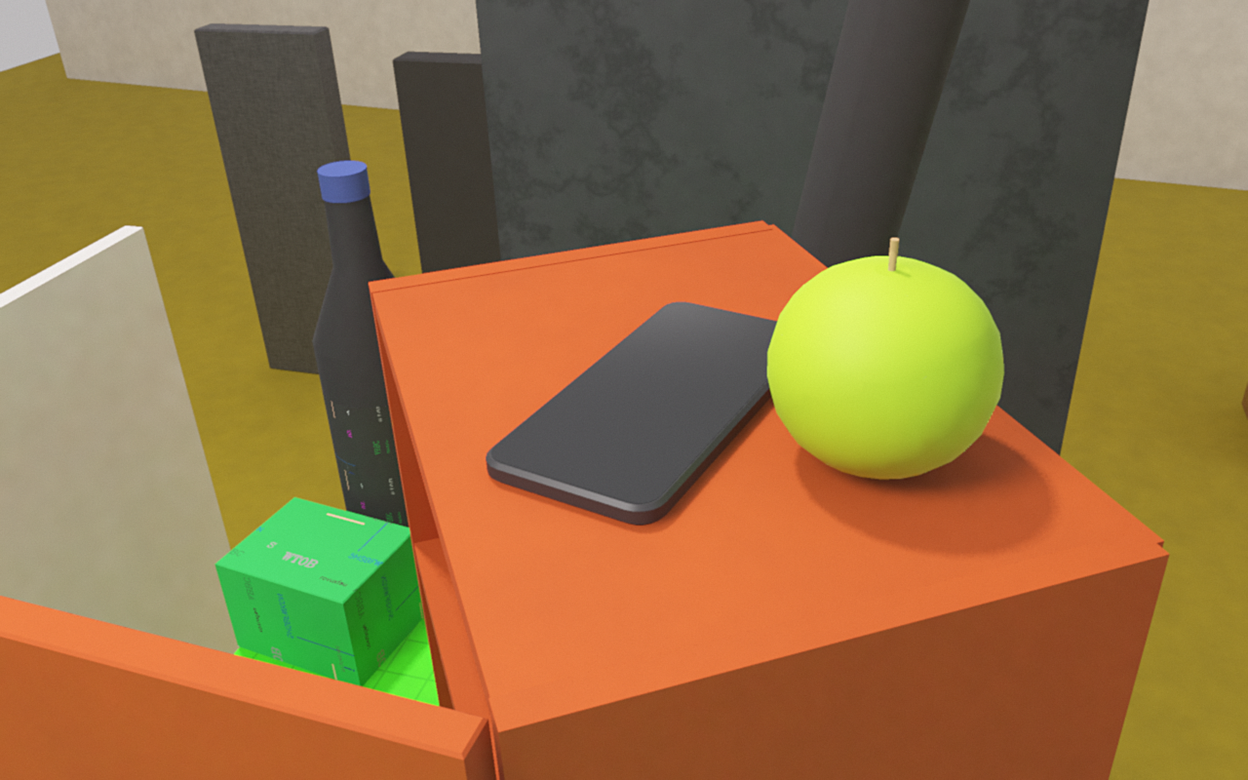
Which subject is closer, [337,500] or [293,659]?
[293,659]

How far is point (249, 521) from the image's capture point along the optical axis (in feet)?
7.013

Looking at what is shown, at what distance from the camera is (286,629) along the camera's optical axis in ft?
2.326

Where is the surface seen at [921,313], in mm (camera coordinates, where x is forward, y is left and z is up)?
(325, -89, 23)

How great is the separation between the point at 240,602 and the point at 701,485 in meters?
0.462

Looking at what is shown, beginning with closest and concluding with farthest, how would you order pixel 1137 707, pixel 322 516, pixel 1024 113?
1. pixel 322 516
2. pixel 1024 113
3. pixel 1137 707

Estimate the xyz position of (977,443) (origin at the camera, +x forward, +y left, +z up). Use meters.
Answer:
(0.379, -0.123, -0.018)

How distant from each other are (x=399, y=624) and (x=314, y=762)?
45.4cm

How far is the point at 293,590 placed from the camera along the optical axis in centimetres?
68.4

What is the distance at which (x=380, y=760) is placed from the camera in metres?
0.279

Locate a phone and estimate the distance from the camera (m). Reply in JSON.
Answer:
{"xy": [643, 415], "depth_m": 0.387}

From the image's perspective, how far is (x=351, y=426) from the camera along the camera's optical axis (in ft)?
2.397

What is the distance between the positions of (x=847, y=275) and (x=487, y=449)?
0.139 metres

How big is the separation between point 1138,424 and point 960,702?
7.331 feet

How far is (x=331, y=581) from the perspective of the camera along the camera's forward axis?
0.687 metres

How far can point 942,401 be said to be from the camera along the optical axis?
32.3 cm

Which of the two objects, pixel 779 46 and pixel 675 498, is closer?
pixel 675 498

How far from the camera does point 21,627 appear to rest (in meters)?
0.314
